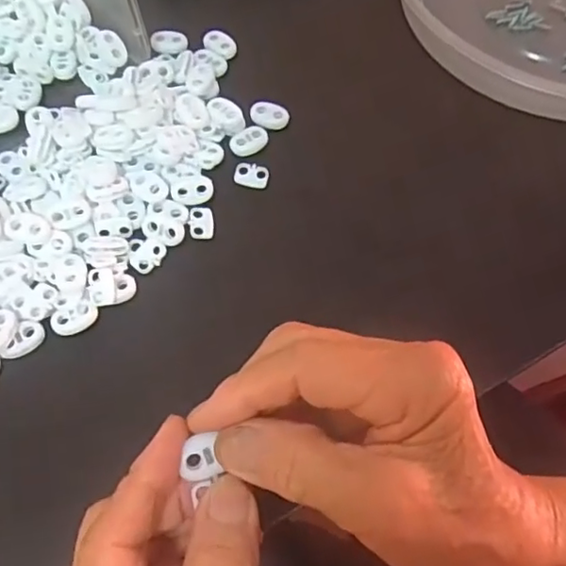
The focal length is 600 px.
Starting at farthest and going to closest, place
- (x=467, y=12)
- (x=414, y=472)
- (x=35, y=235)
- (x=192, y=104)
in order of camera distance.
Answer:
(x=467, y=12), (x=192, y=104), (x=35, y=235), (x=414, y=472)

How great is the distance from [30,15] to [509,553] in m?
0.37

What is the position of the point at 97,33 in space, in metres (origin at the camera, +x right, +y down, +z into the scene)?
(-0.110, -0.148, 0.357)

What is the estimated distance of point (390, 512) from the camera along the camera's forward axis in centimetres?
17.6

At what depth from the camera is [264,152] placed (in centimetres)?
34.4

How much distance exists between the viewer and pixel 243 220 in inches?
12.89

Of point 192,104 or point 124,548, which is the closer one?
point 124,548

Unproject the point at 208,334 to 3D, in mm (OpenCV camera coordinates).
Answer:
(-39, 27, 311)

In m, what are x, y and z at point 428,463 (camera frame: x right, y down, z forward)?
(0.043, 0.053, 0.178)

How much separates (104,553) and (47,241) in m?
0.17

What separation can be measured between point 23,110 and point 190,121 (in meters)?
0.09

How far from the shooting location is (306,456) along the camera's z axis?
0.19 meters

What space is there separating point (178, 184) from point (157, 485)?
6.92 inches

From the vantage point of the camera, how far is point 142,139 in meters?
0.33

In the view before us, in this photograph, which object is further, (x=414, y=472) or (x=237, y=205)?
(x=237, y=205)

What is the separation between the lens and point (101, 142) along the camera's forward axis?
0.32 meters

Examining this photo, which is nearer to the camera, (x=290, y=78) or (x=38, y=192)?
(x=38, y=192)

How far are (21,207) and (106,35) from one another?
0.388ft

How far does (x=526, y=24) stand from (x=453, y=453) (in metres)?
0.32

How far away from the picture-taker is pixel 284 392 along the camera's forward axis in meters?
0.19

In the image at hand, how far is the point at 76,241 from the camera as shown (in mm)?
307

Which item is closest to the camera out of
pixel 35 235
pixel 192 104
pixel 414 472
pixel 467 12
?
pixel 414 472

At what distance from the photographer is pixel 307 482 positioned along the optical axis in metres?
0.19
